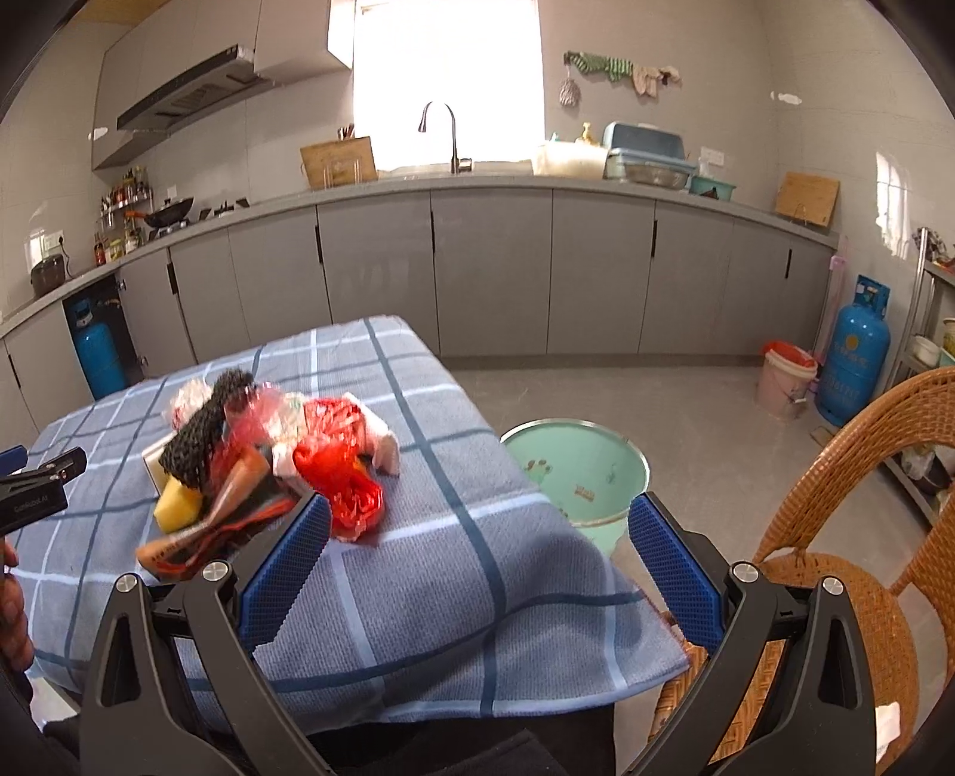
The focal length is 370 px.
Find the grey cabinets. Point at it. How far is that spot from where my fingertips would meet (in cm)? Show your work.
Where the fingertips would meet: pixel (481, 493), depth ≈ 12.9 cm
Grey cabinets: pixel (490, 269), depth ≈ 128.1 cm
Ahead = object depth − fingertip depth = 128.1 − 12.9 = 115.2 cm
Right of the fingertips ≈ 4.2 cm
Down from the fingertips ≈ -47.7 cm
Distance = √(ahead² + right² + down²) = √(115.2² + 4.2² + (-47.7)²) = 124.8 cm
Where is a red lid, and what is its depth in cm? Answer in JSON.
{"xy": [792, 353], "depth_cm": 111.6}
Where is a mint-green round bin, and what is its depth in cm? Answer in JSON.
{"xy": [578, 471], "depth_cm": 58.7}
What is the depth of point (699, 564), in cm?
7.0
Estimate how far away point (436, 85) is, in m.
1.317
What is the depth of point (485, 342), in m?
1.433
